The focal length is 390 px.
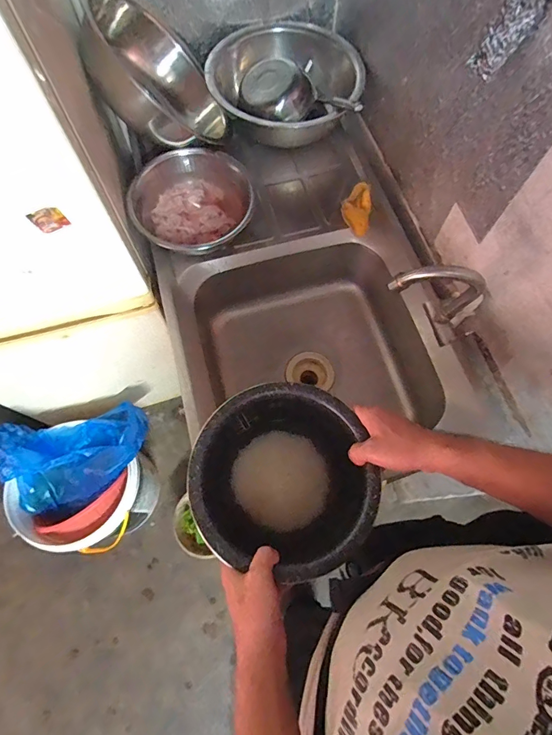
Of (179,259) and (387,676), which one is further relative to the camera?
(179,259)

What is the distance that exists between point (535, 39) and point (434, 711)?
0.676 m

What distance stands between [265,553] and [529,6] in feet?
2.273

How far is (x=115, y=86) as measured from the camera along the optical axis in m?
0.695

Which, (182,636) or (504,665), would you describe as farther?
(182,636)

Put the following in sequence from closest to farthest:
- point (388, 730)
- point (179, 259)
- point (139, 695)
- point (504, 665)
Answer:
point (504, 665) → point (388, 730) → point (179, 259) → point (139, 695)

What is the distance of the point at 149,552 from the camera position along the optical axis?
131.3 centimetres

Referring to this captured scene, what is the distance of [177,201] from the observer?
81.5 cm

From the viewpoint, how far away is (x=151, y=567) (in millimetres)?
1301

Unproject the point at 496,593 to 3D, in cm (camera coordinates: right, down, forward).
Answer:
(14.4, 14.8, 26.0)

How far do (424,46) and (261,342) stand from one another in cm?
63.3

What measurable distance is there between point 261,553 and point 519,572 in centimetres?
25.3

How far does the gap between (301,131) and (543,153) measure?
554 mm

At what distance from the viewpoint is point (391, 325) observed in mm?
847

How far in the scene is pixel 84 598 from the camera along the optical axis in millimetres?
1267

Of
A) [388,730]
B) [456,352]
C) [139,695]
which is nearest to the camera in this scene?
[388,730]

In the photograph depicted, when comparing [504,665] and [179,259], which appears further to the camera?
[179,259]

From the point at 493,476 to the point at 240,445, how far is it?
33.8 centimetres

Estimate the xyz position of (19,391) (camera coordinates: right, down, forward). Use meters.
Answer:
(-0.733, 0.066, 1.136)

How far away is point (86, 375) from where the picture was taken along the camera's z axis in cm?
117.8

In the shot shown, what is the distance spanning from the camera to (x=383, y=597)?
1.174 ft

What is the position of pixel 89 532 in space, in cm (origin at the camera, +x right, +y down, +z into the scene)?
(-48.4, 42.9, 104.3)

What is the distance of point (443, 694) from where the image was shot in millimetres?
242
